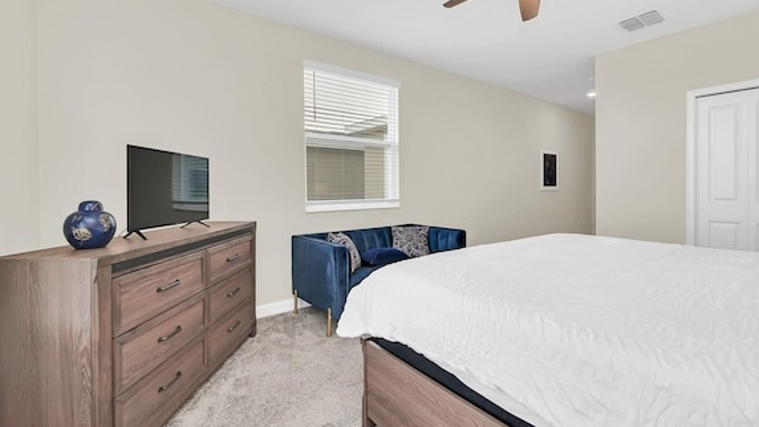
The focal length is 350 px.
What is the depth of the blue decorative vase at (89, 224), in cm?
150.6
